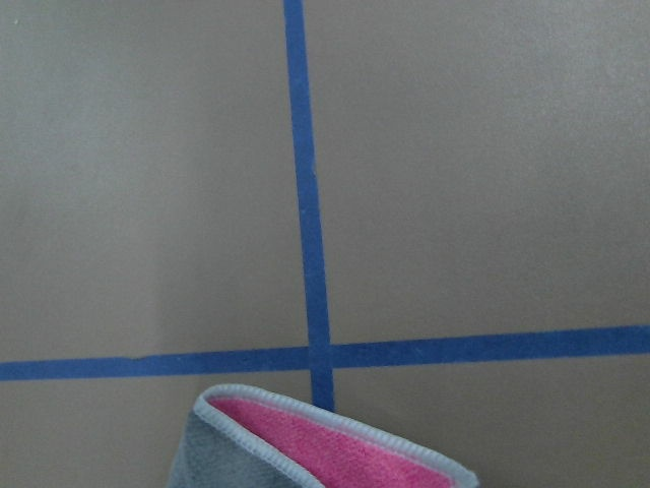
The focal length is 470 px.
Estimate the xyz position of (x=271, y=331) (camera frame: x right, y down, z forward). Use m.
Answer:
(-0.024, 0.041, 0.212)

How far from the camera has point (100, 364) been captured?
23.8 centimetres

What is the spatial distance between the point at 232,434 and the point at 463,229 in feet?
0.406

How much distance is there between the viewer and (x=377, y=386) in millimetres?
194

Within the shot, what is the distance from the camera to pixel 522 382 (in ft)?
0.584

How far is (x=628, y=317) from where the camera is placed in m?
0.170

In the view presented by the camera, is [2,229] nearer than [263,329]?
No

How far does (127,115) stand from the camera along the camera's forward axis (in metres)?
0.258

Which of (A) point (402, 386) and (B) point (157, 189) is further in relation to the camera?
(B) point (157, 189)

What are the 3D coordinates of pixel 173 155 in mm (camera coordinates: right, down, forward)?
(-79, -45, 244)

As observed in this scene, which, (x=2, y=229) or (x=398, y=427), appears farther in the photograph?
(x=2, y=229)

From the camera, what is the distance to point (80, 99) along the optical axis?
27.2 cm

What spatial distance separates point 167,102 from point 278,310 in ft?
0.425

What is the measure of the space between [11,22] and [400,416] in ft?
1.101

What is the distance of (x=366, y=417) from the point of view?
194 mm

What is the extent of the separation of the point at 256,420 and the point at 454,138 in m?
0.142

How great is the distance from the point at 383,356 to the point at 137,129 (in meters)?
0.177

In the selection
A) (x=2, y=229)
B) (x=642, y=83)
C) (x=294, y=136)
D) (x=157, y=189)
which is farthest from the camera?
(x=2, y=229)

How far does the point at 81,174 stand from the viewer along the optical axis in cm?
26.2

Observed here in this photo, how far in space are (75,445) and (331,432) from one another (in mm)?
144

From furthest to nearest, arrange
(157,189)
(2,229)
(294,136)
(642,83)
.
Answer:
(2,229) → (157,189) → (294,136) → (642,83)

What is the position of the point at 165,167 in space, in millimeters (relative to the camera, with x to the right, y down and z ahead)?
(-84, -39, 245)

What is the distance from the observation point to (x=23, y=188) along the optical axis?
27.5 centimetres
